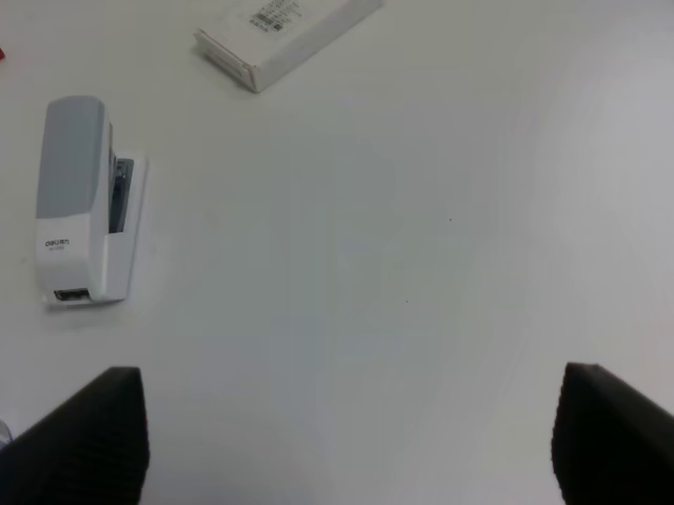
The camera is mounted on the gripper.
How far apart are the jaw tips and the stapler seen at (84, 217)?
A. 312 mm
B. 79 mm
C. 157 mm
A. 312 mm
